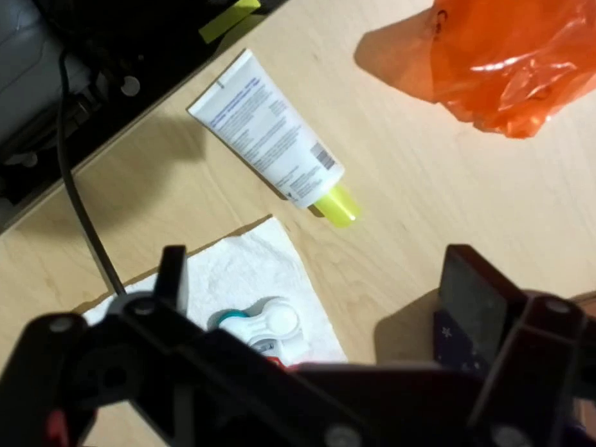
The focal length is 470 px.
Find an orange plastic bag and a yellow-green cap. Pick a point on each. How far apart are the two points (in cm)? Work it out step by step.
Orange plastic bag: at (513, 45), depth ≈ 25.6 cm
Yellow-green cap: at (336, 204), depth ≈ 30.7 cm
Gap across the image ≈ 12.0 cm
Depth gap = 30.7 − 25.6 = 5.1 cm
Total distance = √(gap across the image² + depth gap²) = √(12.0² + 5.1²) = 13.0 cm
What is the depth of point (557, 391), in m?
0.08
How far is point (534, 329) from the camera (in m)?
0.10
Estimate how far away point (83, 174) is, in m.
0.33
